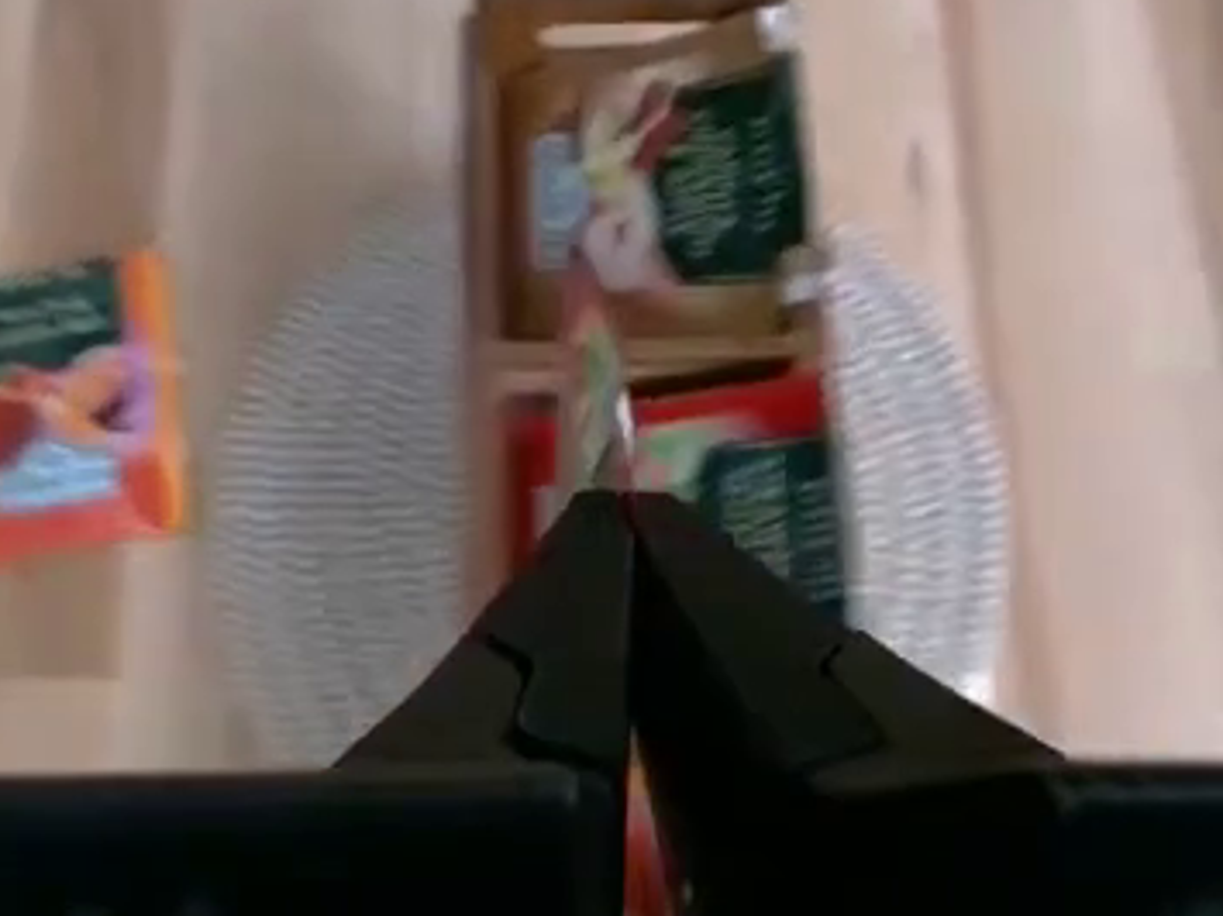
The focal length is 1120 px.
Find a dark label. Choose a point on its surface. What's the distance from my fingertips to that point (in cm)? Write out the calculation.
Where the fingertips would meet: at (643, 531), depth ≈ 10.9 cm
Dark label: at (732, 167), depth ≈ 23.3 cm
Forward = object depth - fingertip depth = 23.3 - 10.9 = 12.4 cm
Right of the fingertips ≈ 3.1 cm
Down from the fingertips ≈ -5.5 cm
Straight-line distance = sqrt(forward^2 + right^2 + down^2) = sqrt(12.4^2 + 3.1^2 + (-5.5)^2) = 13.9 cm
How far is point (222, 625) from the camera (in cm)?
27.6
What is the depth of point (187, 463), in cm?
28.7
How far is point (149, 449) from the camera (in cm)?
28.6
